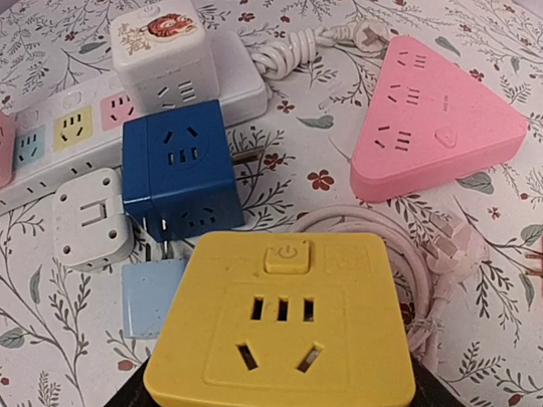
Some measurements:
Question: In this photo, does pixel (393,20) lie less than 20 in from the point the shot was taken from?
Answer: Yes.

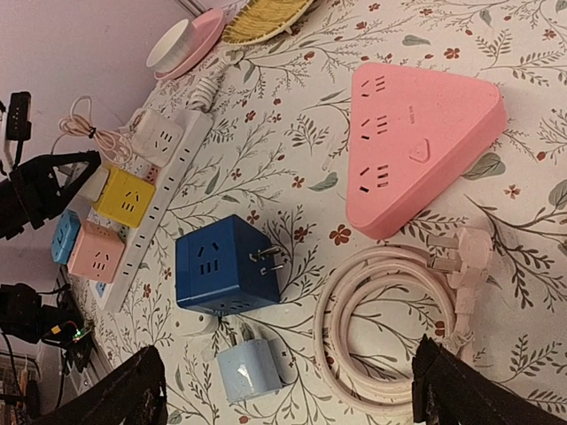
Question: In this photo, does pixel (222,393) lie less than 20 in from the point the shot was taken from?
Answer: Yes.

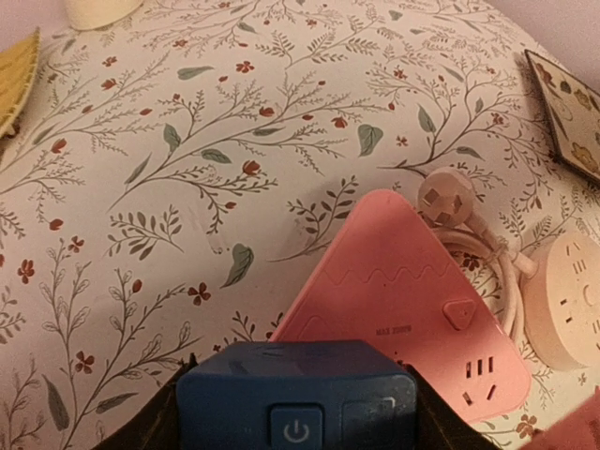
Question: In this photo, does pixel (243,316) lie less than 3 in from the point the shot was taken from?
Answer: No.

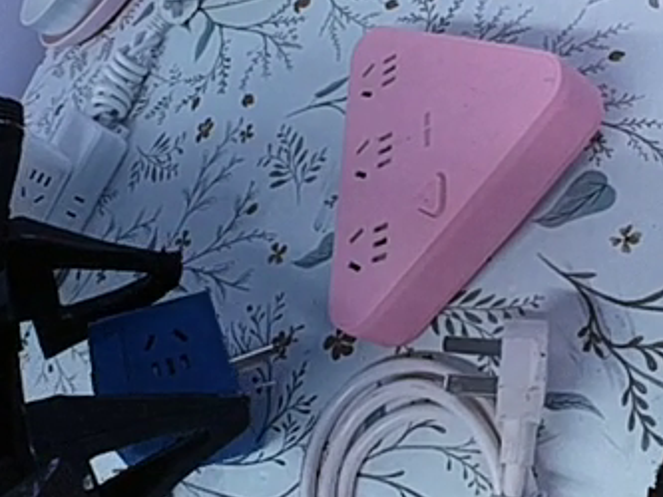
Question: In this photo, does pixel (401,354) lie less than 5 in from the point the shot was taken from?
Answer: No.

